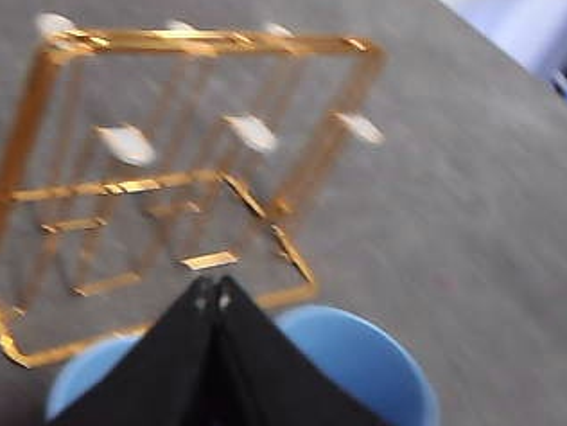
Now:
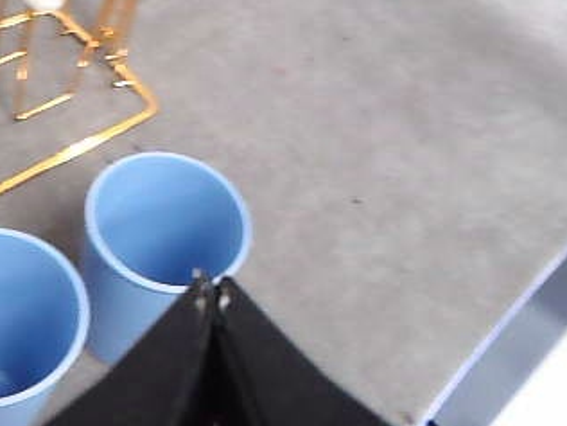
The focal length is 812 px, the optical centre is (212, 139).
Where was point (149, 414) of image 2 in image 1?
on the gripper
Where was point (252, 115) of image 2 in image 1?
[413, 321]
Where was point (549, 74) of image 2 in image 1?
out of view
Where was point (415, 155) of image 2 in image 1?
out of view
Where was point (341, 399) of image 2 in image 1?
on the gripper
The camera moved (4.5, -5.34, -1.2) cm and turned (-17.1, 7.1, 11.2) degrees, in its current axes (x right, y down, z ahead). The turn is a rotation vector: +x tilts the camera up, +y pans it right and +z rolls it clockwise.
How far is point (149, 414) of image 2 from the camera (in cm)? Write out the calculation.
Match in image 1: it moves with the camera, so can't triangulate
Depth by eye ≈ 8.8 cm
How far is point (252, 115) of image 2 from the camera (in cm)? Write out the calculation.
Match in image 1: (413, 321)
Lens distortion: small
Corrected for the turn = (413, 321) rotated by (17.1, -7.1, -11.2) degrees = (313, 44)
Parallax in y = 44 - 115 = -71 px
Pixels from centre = 44 - 139 = -95 px
Depth = (focal length * move down - pixels from centre * move ahead) / parallax = (812 * (-5.34) - (-95) * (-1.2)) / (-71) = (-4336.08 - 114) / (-71) = -4450.08 / (-71) = 62.7 cm
